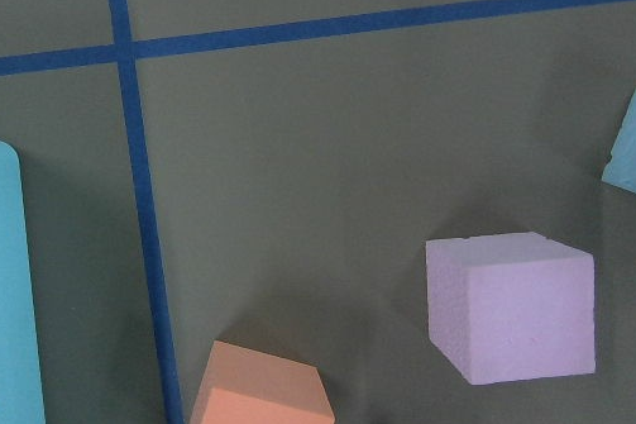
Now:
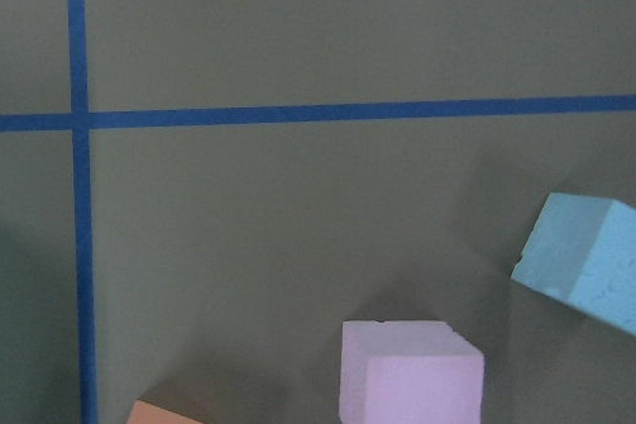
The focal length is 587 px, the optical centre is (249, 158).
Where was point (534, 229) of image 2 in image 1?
[623, 125]
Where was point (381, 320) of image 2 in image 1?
[466, 237]
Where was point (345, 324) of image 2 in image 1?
[428, 244]
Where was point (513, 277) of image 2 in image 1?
[604, 179]
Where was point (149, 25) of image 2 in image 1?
out of view
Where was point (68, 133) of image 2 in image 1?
[114, 66]
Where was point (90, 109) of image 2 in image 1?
[134, 38]
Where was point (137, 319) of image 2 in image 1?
[206, 257]
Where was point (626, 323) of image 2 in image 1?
out of view
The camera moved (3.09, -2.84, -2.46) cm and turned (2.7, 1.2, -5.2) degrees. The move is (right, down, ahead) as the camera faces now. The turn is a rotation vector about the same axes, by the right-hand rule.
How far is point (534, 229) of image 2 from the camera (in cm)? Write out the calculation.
Match in image 1: (623, 125)
Lens distortion: small
Without the rotation = (623, 125) rotated by (-2.7, -1.2, 5.2) degrees = (606, 186)
Parallax in x = 606 - 534 = 72 px
Pixels from centre = 606 - 249 = 357 px
Depth = (focal length × move right - pixels from centre × move ahead) / parallax = (587 × 3.09 - 357 × (-2.46)) / 72 = (1813.83 - (-878.22)) / 72 = 2692.05 / 72 = 37.4 cm
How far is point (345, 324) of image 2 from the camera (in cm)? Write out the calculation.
Match in image 1: (428, 244)
Lens distortion: small
Without the rotation = (428, 244) rotated by (-2.7, -1.2, 5.2) degrees = (406, 287)
Parallax in x = 406 - 345 = 61 px
Pixels from centre = 406 - 249 = 157 px
Depth = (focal length × move right - pixels from centre × move ahead) / parallax = (587 × 3.09 - 157 × (-2.46)) / 61 = (1813.83 - (-386.22)) / 61 = 2200.05 / 61 = 36.1 cm
